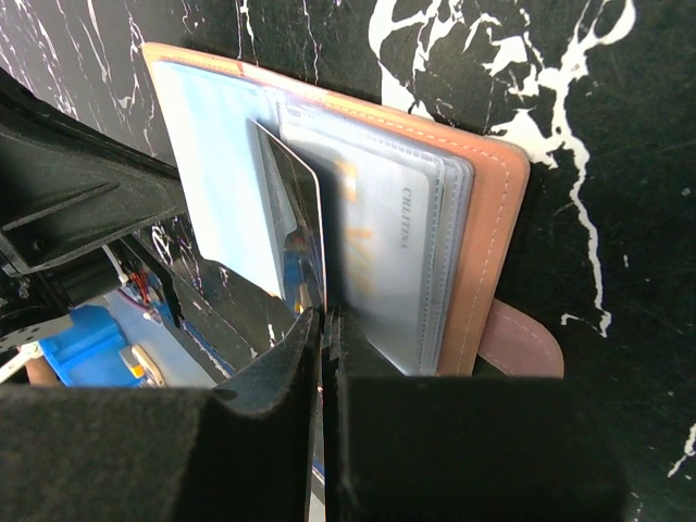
the spot at (365, 346) distance from viewpoint: 10 centimeters
distance camera to the spot at (344, 241): 13 centimeters
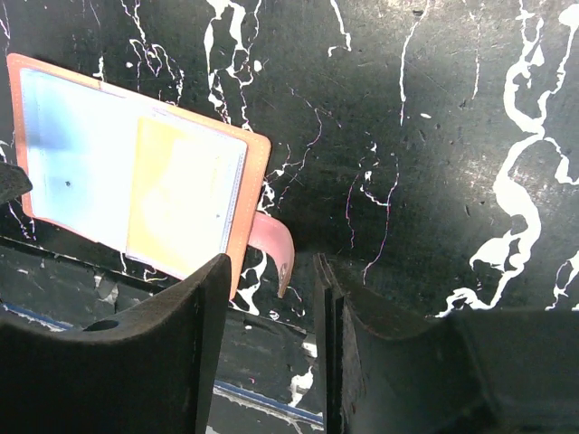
the spot at (538, 16) distance from viewpoint: 13 centimeters
distance camera to the spot at (251, 40): 16 centimeters
